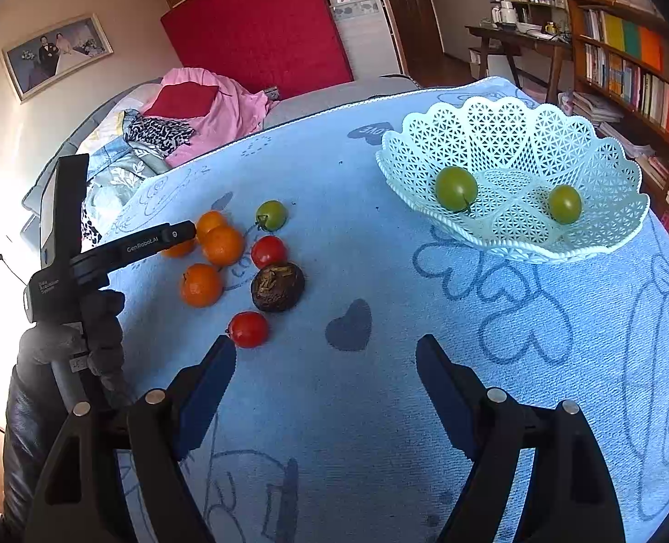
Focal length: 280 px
How far away does point (182, 303) sit from the point where this was shot, in metres? Just the number. -> 0.237
How far away does point (132, 255) sit from the point where this was shot, in metres? Just the number. -> 0.163
How far away does point (200, 105) sit from the point where this was shot, in metres? Just the number. -> 1.356
How far away does point (492, 64) sit from the point where this was shot, in metres? Just the number. -> 1.715
How far away does point (453, 403) sit from the point where this was shot, in metres? Just the number. -> 0.077
How far away does point (259, 334) sit from the point where this was shot, in metres? Just the number. -> 0.179
